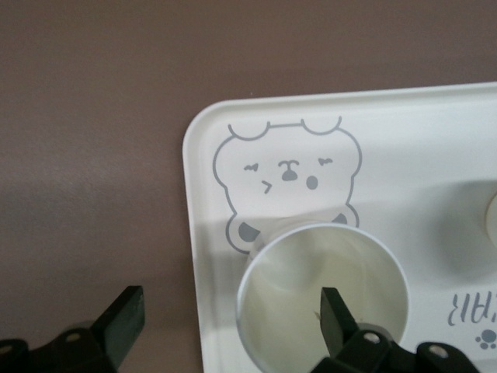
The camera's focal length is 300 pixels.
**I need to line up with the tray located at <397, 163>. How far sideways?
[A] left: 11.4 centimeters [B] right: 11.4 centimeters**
B

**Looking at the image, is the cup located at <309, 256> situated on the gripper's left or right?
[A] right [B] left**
A

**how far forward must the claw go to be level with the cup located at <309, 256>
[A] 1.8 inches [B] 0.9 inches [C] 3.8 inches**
A

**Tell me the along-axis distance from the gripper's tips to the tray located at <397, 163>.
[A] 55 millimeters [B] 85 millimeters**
A

